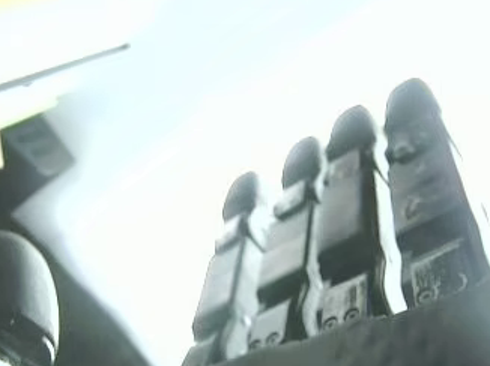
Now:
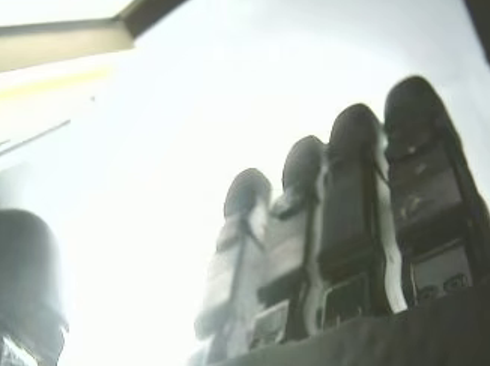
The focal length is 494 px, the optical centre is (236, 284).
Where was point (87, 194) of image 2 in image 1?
[156, 134]
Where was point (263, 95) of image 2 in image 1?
[359, 0]
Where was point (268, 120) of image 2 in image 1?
[364, 32]
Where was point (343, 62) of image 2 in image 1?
out of view
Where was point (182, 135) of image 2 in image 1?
[261, 58]
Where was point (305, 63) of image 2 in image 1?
out of view
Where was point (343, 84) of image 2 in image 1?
out of view
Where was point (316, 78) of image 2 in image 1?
out of view
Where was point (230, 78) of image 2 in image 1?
out of view
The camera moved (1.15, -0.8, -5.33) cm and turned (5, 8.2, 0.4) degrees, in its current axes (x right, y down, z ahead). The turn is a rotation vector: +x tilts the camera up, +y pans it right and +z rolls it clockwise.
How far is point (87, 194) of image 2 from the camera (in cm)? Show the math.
Match in image 1: (156, 134)
Lens distortion: small
Without the rotation = (156, 134) rotated by (-5, -8.2, -0.4) degrees = (83, 177)
Shift in y = 177 − 194 = -17 px
Pixels from centre = 177 − 284 = -107 px
Depth = (focal length × move down − pixels from centre × move ahead) ÷ shift = (494 × (-0.8) − (-107) × (-5.33)) ÷ (-17) = (-395.2 − 570.31) ÷ (-17) = -965.51 ÷ (-17) = 56.8 cm
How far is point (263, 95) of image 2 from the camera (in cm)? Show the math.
Match in image 1: (359, 0)
Lens distortion: small
Without the rotation = (359, 0) rotated by (-5, -8.2, -0.4) degrees = (281, 60)
Shift in y = 60 − 95 = -35 px
Pixels from centre = 60 − 284 = -224 px
Depth = (focal length × move down − pixels from centre × move ahead) ÷ shift = (494 × (-0.8) − (-224) × (-5.33)) ÷ (-35) = (-395.2 − 1193.92) ÷ (-35) = -1589.12 ÷ (-35) = 45.4 cm
